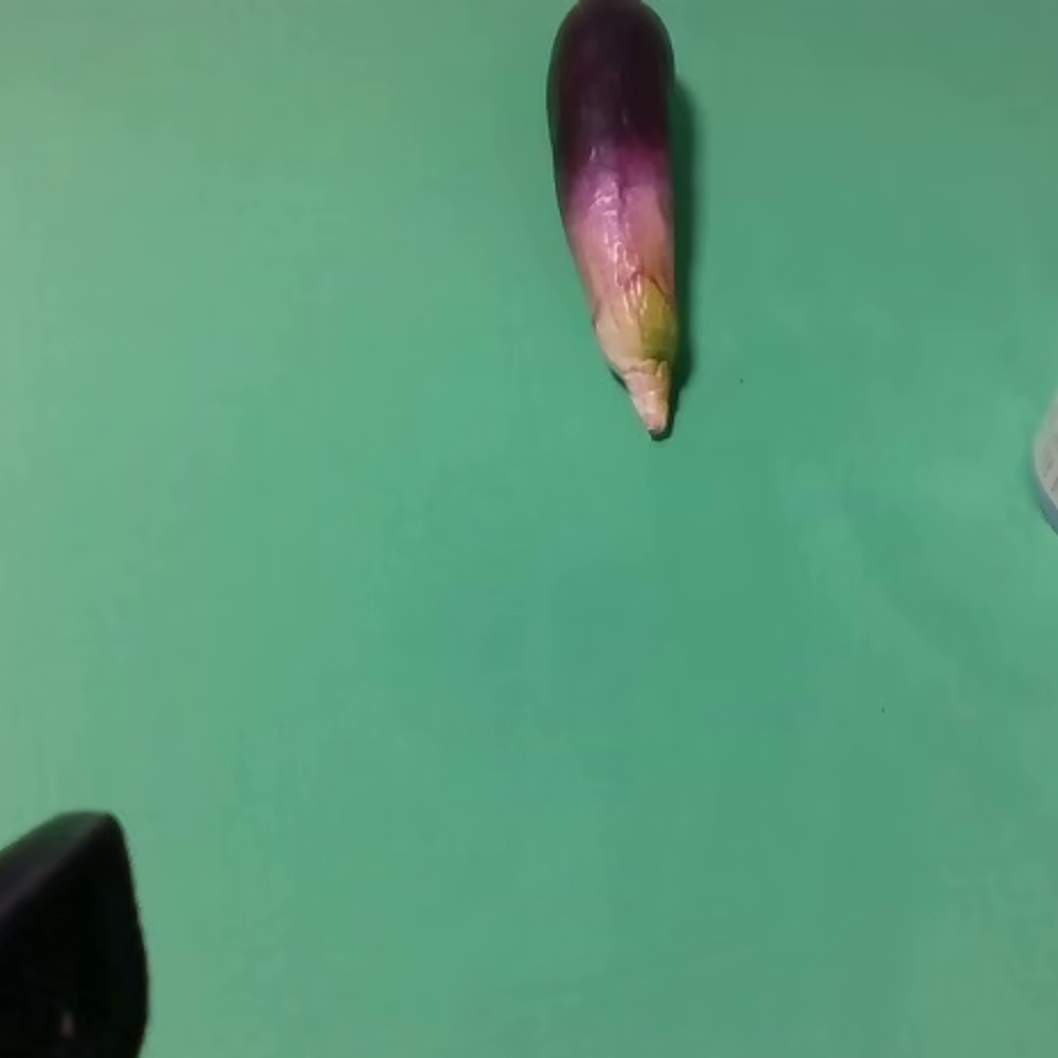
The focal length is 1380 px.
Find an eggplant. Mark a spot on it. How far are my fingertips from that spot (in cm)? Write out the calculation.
Where the fingertips would meet: pixel (688, 894), depth ≈ 12.4 cm
Eggplant: pixel (608, 81), depth ≈ 45.2 cm
Ahead = object depth - fingertip depth = 45.2 - 12.4 = 32.8 cm
Right of the fingertips ≈ -1.7 cm
Down from the fingertips ≈ -18.4 cm
Straight-line distance = √(ahead² + right² + down²) = √(32.8² + (-1.7)² + (-18.4)²) = 37.6 cm
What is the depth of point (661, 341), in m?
0.424
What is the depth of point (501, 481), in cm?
41.6
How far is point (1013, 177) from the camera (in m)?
0.497
